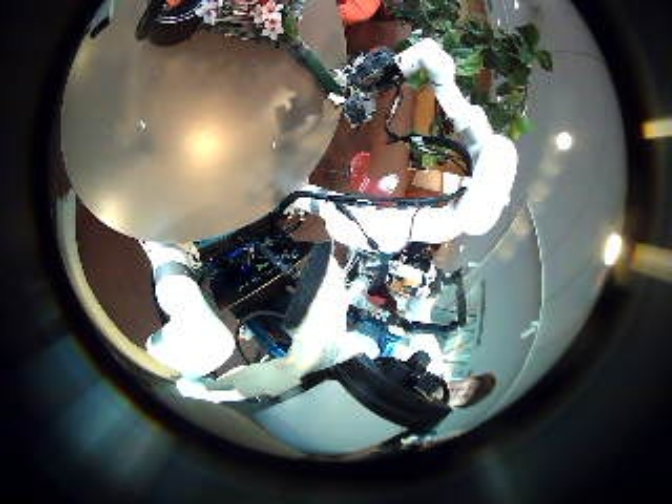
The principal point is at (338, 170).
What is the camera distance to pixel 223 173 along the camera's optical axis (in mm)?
297

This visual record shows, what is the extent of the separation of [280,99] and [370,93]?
27.8 cm

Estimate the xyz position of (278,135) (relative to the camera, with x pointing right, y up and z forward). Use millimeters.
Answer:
(-159, 94, 399)

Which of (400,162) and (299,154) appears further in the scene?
(400,162)

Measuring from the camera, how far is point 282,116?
1.296ft

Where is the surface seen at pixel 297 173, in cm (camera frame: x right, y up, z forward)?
(-12.9, -0.6, 48.4)

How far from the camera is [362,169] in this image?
178.3 centimetres

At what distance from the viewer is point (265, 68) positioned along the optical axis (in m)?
0.317

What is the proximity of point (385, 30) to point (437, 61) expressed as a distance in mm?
3401

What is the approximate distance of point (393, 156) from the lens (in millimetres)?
4267

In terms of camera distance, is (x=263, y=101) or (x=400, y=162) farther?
(x=400, y=162)

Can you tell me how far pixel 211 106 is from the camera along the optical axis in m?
0.243

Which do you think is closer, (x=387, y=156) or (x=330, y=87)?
(x=330, y=87)

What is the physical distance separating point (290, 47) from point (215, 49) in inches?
7.53

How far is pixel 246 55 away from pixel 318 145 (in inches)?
13.62

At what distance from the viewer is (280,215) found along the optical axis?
50.0 centimetres

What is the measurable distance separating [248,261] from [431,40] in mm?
814

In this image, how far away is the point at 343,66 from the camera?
1.807ft

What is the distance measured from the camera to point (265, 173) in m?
0.390

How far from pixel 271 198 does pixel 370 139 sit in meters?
2.550

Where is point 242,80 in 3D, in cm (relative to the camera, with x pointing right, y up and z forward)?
(-20.9, 19.7, 28.2)

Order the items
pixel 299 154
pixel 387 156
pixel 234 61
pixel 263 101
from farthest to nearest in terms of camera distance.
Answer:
pixel 387 156 → pixel 299 154 → pixel 263 101 → pixel 234 61

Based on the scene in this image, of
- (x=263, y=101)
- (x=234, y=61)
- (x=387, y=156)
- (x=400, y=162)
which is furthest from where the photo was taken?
(x=400, y=162)
